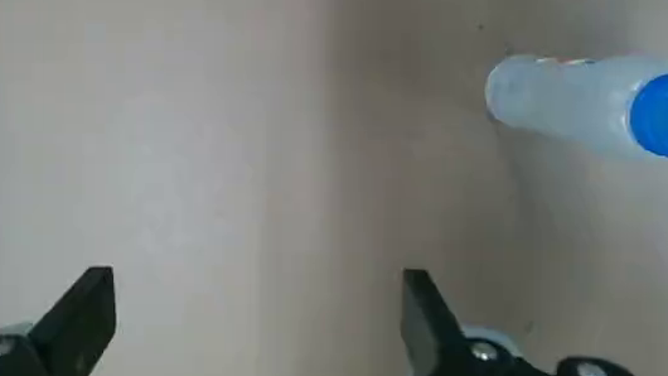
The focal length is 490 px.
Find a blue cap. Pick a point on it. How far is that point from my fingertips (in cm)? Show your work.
Where the fingertips would meet: at (261, 276), depth ≈ 15.6 cm
Blue cap: at (658, 114), depth ≈ 34.7 cm
Ahead = object depth − fingertip depth = 34.7 − 15.6 = 19.1 cm
Right of the fingertips ≈ 27.4 cm
Down from the fingertips ≈ -5.3 cm
Distance = √(ahead² + right² + down²) = √(19.1² + 27.4² + (-5.3)²) = 33.8 cm
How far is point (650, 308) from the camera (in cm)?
63.9
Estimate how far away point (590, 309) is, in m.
0.636
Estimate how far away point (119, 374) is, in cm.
61.9
